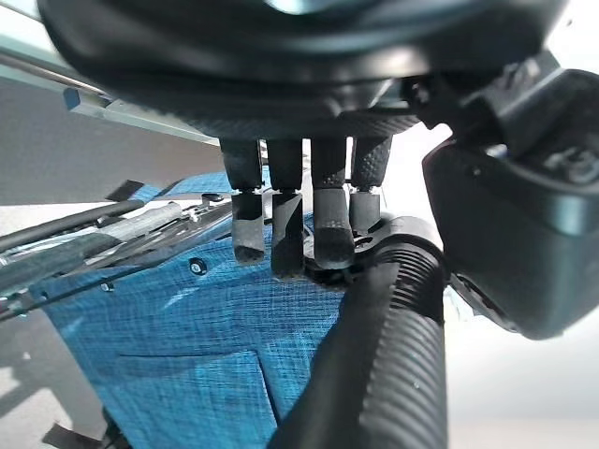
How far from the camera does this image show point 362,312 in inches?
2.78

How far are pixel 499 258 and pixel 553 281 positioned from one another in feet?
0.038

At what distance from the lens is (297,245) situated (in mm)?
126

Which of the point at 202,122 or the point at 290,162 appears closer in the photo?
the point at 202,122

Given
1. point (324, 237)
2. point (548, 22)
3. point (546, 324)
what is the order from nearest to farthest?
1. point (548, 22)
2. point (546, 324)
3. point (324, 237)

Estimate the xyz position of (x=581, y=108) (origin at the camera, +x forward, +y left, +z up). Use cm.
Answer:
(5.1, -4.9, 2.3)

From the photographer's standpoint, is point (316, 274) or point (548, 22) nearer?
point (548, 22)

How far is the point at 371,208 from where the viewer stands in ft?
0.442

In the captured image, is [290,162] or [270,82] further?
[290,162]

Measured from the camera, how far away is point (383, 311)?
0.226 ft

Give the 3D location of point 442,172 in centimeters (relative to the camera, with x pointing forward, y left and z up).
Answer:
(7.1, -3.2, 1.5)

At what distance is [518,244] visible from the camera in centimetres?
6.3

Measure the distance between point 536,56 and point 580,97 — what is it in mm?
11

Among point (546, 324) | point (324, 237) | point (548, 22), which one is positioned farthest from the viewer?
point (324, 237)

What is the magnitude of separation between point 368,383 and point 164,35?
7.2cm

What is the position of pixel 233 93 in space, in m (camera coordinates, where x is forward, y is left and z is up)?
(0.063, 0.017, 0.031)

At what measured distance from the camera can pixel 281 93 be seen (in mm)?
63

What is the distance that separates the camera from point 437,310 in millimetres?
75

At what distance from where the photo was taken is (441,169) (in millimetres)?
71

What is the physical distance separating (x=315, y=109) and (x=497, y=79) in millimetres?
38

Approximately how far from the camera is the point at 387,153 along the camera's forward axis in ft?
0.394

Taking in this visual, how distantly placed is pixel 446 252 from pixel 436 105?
0.045 metres

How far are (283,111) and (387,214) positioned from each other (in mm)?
85
